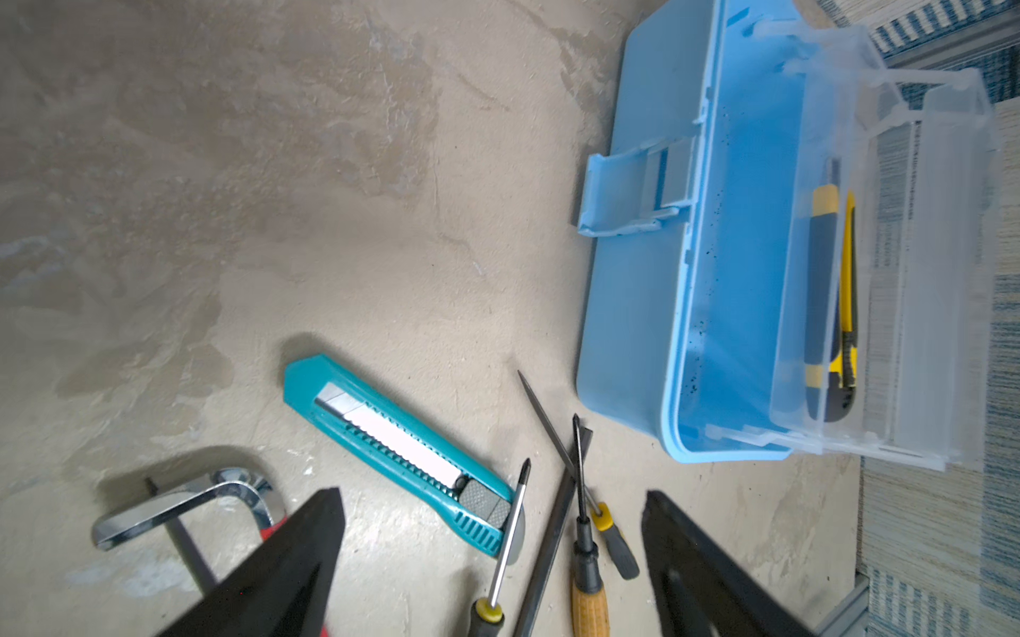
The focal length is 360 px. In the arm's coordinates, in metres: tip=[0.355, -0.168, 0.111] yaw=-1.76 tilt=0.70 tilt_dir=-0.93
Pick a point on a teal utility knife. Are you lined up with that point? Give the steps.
Teal utility knife: at (387, 436)
Going straight down, the gripper lands at: (396, 429)
Error right in the image ≈ -0.004 m
Error up in the image ≈ -0.003 m
Image right, in the arm's axes = (cos(yaw), sin(yaw)) = (cos(-1.76), sin(-1.76)) = (-0.188, -0.982)
Image up, in the arm's axes = (-sin(yaw), cos(yaw)) = (0.982, -0.188)
Move = error right × image right + error up × image up = -0.004 × (-0.188, -0.982) + (-0.003) × (0.982, -0.188) = (-0.002, 0.004) m
New position = tip + move = (0.355, -0.168) + (-0.002, 0.004) = (0.353, -0.164) m
Distance to move = √((-0.002)² + 0.004²) = 0.004 m
Lined up (within 0.02 m)? 0.004 < 0.02, so yes
